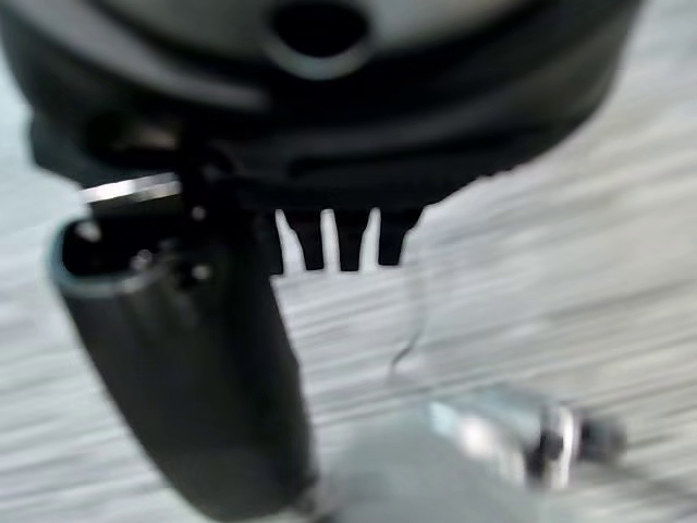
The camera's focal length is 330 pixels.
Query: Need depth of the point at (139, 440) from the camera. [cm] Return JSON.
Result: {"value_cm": 7}
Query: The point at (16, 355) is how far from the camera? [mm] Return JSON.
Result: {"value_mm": 725}
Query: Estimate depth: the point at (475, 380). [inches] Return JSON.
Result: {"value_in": 24}
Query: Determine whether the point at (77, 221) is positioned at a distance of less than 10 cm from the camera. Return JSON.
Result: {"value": true}
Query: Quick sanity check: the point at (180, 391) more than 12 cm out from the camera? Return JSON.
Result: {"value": false}
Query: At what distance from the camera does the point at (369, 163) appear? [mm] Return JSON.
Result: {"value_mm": 60}
